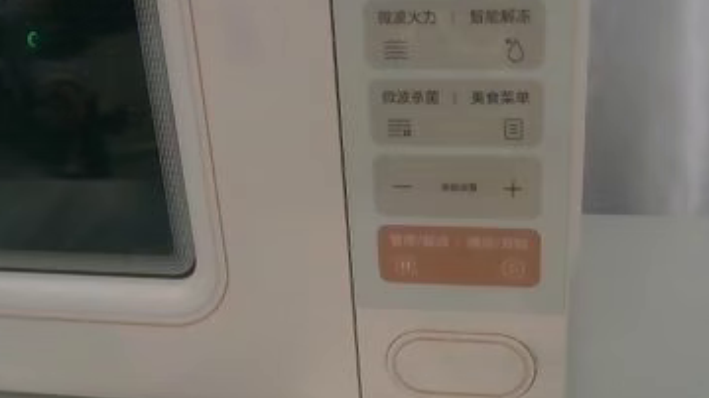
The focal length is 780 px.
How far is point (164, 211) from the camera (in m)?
0.299
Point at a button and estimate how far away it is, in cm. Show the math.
Location: (438, 363)
Endpoints: (388, 361), (534, 367)
Apparent span = √((534 - 388)² + (367 - 361)²) = 146 px
Physical span ≈ 5.6 cm
Depth = focal length · physical span / apparent span = 780 · 5.6 / 146 = 29.9 cm
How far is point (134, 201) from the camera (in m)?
0.299
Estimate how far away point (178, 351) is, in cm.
31.8
